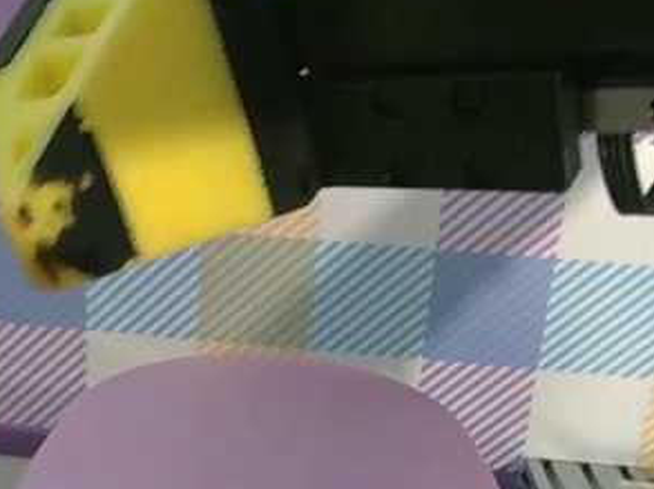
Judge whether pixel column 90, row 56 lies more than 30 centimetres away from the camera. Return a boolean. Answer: false
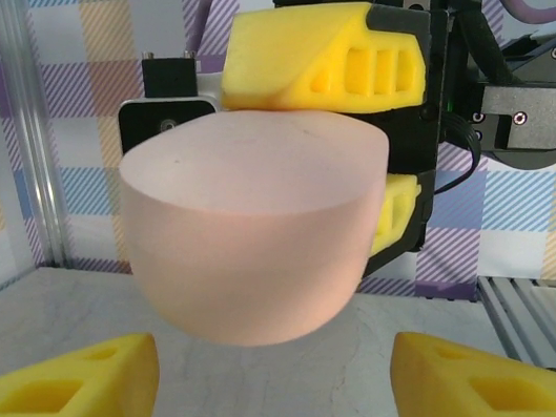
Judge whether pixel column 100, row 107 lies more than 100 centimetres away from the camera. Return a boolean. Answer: false
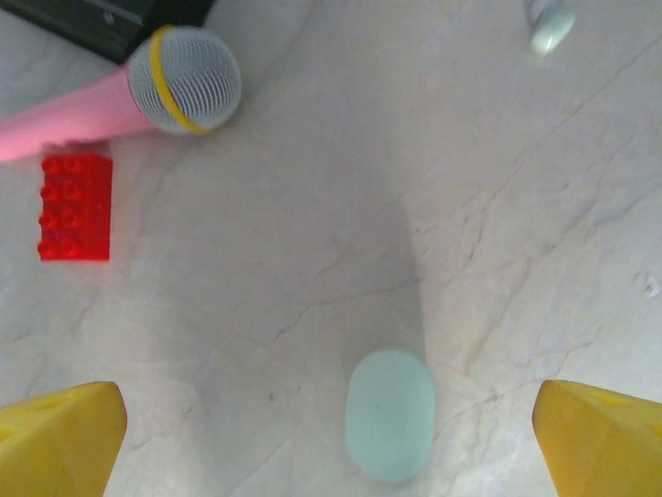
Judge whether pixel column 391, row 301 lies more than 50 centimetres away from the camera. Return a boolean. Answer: false
